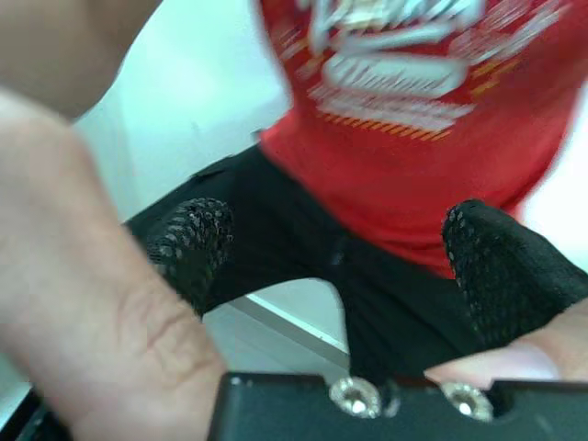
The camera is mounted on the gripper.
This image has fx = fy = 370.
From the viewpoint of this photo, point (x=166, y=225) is 8.4 cm away.
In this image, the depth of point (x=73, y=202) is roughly 6.8 cm.
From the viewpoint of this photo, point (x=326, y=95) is 30.3 cm away.
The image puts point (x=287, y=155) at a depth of 42.9 cm.
